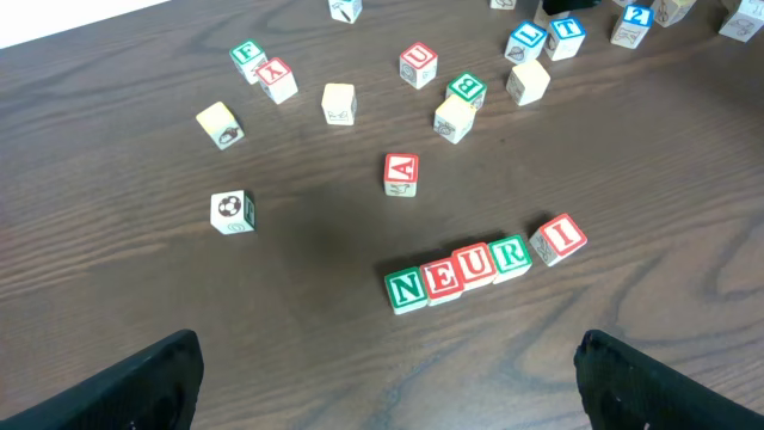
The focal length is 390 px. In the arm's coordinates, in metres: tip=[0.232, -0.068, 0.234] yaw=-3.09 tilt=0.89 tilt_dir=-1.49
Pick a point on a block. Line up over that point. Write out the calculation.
Block: at (558, 239)
Where the gripper would land: (393, 380)
Gap right in the image ≈ 0.139 m
Gap up in the image ≈ 0.108 m
Image right, in the arm's axes = (cos(yaw), sin(yaw)) = (cos(-3.09), sin(-3.09)) = (-0.999, -0.052)
Image up, in the arm's axes = (-sin(yaw), cos(yaw)) = (0.052, -0.999)
Move = gap right × image right + gap up × image up = 0.139 × (-0.999, -0.052) + 0.108 × (0.052, -0.999) = (-0.133, -0.115) m
New position = tip + move = (0.232, -0.068) + (-0.133, -0.115) = (0.099, -0.183) m
Distance to move = √((-0.133)² + (-0.115)²) = 0.176 m
Already lined up (within 0.02 m)? 0.176 ≥ 0.02, so no
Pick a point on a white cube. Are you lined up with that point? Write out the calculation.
White cube: at (529, 79)
Where the gripper would land: (393, 380)
Gap right in the image ≈ 0.140 m
Gap up in the image ≈ 0.280 m
Image right, in the arm's axes = (cos(yaw), sin(yaw)) = (cos(-3.09), sin(-3.09)) = (-0.999, -0.052)
Image up, in the arm's axes = (-sin(yaw), cos(yaw)) = (0.052, -0.999)
Move = gap right × image right + gap up × image up = 0.140 × (-0.999, -0.052) + 0.280 × (0.052, -0.999) = (-0.125, -0.287) m
New position = tip + move = (0.232, -0.068) + (-0.125, -0.287) = (0.107, -0.355) m
Distance to move = √((-0.125)² + (-0.287)²) = 0.313 m
Lined up (within 0.02 m)? 0.313 ≥ 0.02, so no
